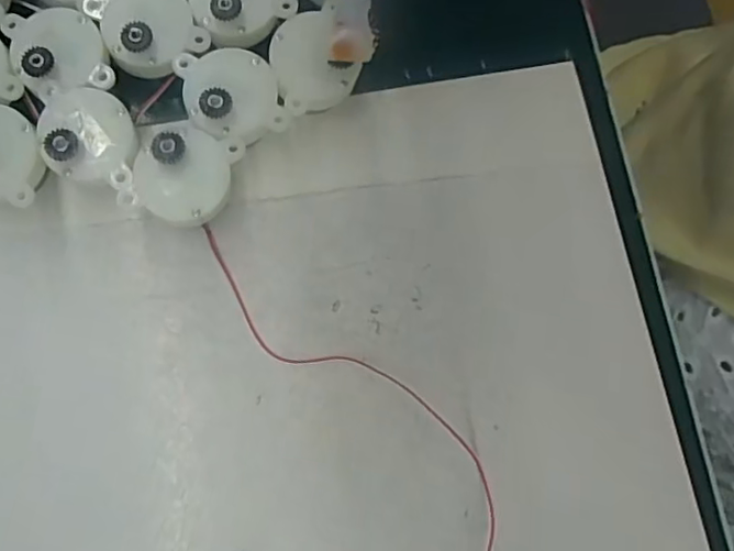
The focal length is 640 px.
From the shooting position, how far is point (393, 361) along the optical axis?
23.1 centimetres

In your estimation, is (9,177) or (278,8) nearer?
(9,177)

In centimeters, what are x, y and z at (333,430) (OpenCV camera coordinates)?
(-1.3, 5.2, 22.5)

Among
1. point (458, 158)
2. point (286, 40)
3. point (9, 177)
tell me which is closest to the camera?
point (9, 177)

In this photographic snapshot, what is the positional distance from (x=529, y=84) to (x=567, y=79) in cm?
1.5

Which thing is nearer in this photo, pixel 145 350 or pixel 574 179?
pixel 145 350

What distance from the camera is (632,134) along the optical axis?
337 mm

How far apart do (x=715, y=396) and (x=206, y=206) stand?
0.672 feet

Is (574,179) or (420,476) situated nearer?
(420,476)

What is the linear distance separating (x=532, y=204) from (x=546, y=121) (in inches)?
1.29

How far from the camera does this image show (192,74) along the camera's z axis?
8.30 inches

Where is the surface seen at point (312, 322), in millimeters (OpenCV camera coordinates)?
(-20, 16, 230)

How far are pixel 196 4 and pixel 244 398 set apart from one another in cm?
13.9

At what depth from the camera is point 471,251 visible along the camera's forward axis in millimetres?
242

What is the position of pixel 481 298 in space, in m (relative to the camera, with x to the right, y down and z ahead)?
(0.039, 0.007, 0.238)

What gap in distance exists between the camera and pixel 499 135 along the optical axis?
25.0cm

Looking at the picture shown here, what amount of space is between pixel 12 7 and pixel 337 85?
118mm

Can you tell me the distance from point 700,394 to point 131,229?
22.6 cm

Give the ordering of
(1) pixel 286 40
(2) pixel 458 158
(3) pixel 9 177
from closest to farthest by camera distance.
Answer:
(3) pixel 9 177
(1) pixel 286 40
(2) pixel 458 158

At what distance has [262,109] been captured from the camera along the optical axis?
0.213 metres

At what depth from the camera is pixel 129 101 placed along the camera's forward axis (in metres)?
0.208

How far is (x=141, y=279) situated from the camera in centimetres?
22.2

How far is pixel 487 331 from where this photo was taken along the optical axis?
23.6cm
